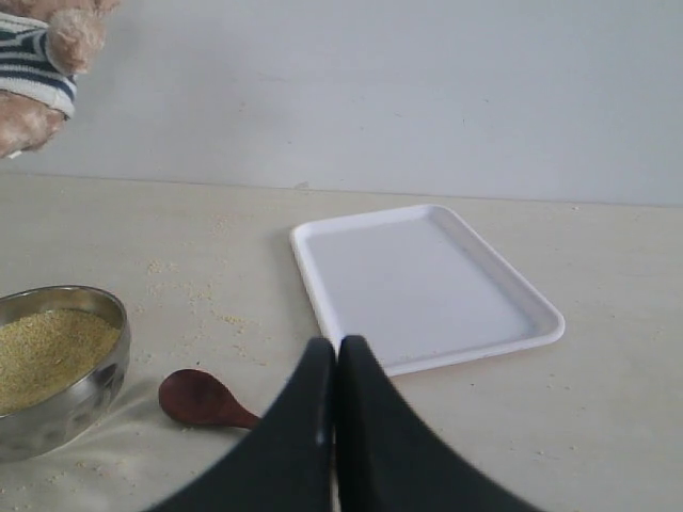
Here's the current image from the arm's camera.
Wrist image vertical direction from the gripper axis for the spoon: Down
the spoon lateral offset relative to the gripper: Left: 9.7 centimeters
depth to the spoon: 37.5 centimeters
